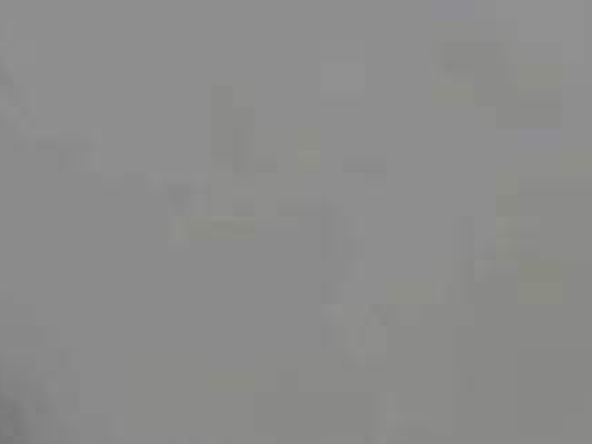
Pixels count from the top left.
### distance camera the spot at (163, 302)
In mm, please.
756 mm.

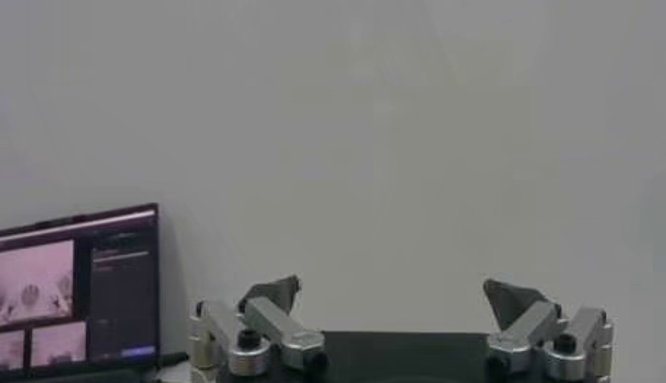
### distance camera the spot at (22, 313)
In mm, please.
797 mm.

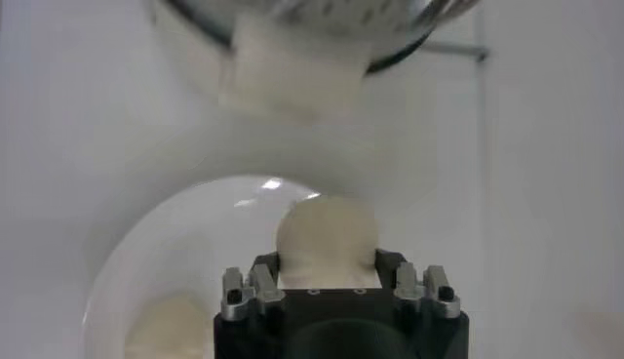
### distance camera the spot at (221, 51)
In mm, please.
229 mm.

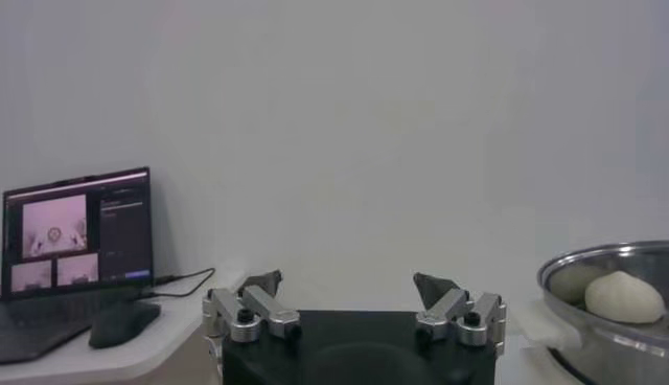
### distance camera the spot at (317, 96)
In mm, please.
709 mm.

